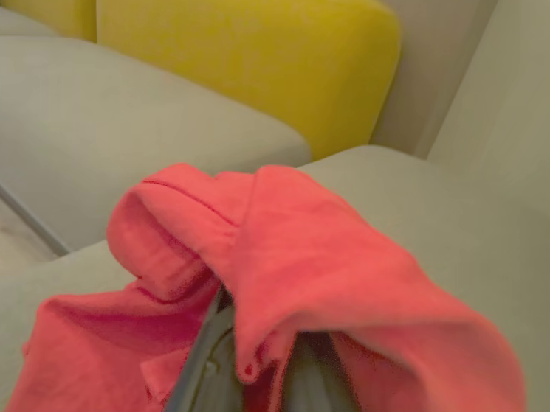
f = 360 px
### Tell me the distance from the viewpoint to the seat at (x=476, y=228).
645 millimeters.

### What is the Euclidean distance between the point at (x=182, y=26) and the seat at (x=476, y=228)?
1043 millimeters.

### Which sits further from the lens, the point at (x=23, y=40) or the point at (x=75, y=75)?
The point at (x=23, y=40).

